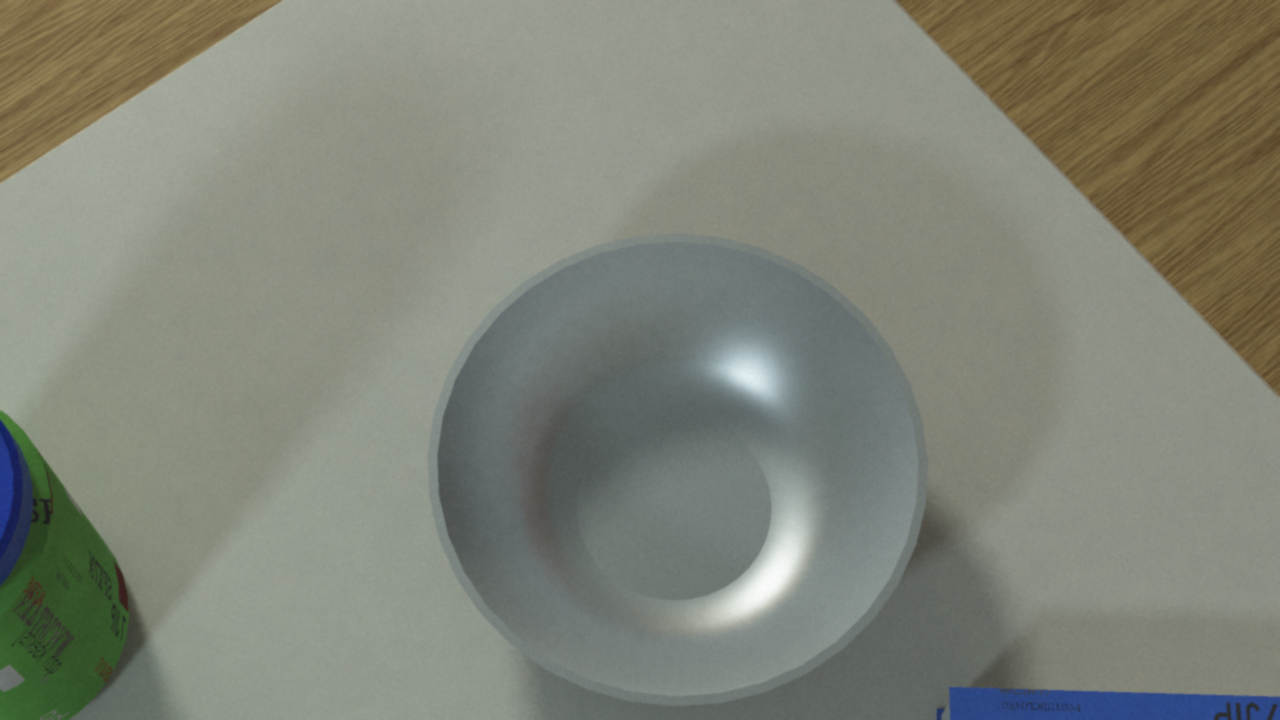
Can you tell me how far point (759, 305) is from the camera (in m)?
0.709

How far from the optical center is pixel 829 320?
69.7 centimetres

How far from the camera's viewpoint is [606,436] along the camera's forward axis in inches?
28.35

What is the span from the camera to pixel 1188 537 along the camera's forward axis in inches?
28.07

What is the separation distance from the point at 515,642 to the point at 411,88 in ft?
0.744

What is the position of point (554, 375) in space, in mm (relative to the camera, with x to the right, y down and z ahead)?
(-28, 5, 713)

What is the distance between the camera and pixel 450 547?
0.657 metres

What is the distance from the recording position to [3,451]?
583 millimetres

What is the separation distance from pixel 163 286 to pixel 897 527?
26.6cm

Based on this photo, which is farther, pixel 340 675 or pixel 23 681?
pixel 340 675

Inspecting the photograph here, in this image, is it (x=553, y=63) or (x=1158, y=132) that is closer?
(x=553, y=63)

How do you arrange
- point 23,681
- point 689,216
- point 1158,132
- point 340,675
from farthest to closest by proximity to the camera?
1. point 1158,132
2. point 689,216
3. point 340,675
4. point 23,681

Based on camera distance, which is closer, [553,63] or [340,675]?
[340,675]

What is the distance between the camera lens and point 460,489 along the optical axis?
0.679 meters

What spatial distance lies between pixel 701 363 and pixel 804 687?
11.3 centimetres

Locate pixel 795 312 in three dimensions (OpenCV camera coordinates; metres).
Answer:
(0.051, -0.015, 0.704)

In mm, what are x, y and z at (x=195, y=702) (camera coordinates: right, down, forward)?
(-142, 109, 689)

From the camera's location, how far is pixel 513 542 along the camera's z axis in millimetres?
693

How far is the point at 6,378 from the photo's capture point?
2.396 feet

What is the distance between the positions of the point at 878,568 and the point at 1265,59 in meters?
0.967

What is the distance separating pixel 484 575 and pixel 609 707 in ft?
0.204

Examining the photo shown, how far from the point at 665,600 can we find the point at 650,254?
0.112 m

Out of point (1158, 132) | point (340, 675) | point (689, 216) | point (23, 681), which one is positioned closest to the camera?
point (23, 681)
